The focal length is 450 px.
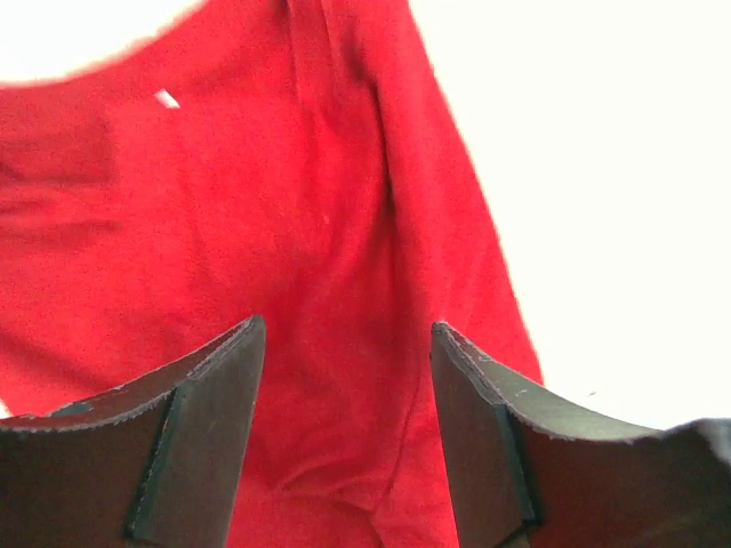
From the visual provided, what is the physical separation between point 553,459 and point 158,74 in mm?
221

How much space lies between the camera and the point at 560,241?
275 millimetres

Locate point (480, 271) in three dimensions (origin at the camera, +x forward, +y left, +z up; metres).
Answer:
(0.229, -0.060, 0.003)

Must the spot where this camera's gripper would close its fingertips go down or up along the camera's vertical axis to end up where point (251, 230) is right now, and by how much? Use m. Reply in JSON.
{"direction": "up", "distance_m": 0.040}

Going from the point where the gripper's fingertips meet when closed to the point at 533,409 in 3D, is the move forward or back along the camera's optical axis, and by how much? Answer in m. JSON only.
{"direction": "back", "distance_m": 0.072}

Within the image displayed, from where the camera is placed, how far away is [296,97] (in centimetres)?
21.8

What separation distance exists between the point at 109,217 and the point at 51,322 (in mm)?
51

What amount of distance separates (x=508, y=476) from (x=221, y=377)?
0.221ft

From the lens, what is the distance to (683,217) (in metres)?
0.31

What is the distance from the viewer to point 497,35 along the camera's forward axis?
0.26 m

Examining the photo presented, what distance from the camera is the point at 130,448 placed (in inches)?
2.60

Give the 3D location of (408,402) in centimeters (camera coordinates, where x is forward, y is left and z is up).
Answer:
(22.1, -2.2, -6.2)

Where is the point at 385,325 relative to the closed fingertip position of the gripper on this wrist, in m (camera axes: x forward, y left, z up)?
(0.072, -0.017, -0.007)

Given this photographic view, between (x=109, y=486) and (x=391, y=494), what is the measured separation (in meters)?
0.19

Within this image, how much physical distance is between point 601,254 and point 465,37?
0.16 metres

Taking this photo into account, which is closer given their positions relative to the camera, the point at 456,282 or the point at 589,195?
the point at 456,282

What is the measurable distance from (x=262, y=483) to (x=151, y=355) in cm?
7.9

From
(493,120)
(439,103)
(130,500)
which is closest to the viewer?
(130,500)

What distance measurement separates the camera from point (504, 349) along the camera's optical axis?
24.5cm

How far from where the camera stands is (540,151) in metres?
0.27

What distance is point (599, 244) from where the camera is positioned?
0.933ft

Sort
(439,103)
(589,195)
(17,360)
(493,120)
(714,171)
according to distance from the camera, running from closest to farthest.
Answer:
(17,360), (439,103), (493,120), (589,195), (714,171)

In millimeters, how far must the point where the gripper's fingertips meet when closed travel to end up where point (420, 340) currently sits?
73

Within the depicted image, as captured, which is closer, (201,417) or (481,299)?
(201,417)

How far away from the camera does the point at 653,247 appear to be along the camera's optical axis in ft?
0.98

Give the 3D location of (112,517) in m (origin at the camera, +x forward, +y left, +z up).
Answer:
(0.066, 0.037, -0.036)

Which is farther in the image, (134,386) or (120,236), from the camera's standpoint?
(120,236)
